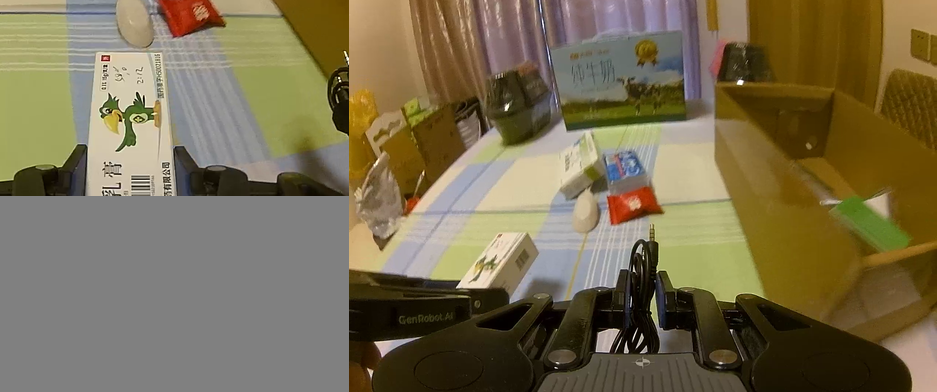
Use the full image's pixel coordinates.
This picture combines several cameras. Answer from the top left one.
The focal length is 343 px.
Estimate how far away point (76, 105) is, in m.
0.244
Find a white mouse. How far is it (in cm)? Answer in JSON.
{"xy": [134, 20], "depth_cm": 29.8}
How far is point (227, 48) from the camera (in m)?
0.317
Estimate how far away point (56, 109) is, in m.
0.239
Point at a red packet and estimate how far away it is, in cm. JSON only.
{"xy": [192, 13], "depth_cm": 31.9}
